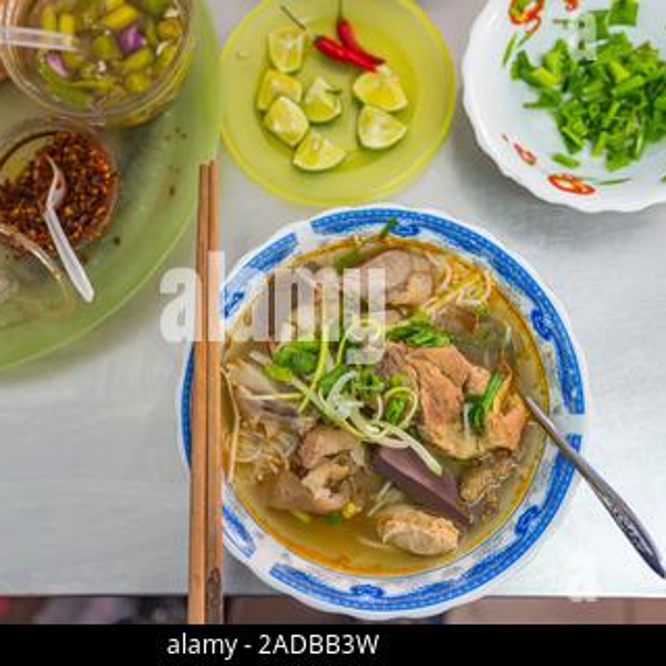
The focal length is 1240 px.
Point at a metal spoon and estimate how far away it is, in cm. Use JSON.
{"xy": [604, 494], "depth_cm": 60.0}
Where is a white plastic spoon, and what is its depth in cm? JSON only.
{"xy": [63, 238], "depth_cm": 66.2}
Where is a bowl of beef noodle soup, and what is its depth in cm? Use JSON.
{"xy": [392, 411], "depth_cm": 63.8}
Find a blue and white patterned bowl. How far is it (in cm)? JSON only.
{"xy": [544, 477], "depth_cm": 61.7}
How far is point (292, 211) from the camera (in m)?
0.720
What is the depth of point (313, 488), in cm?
63.5
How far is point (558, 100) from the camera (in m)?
0.703
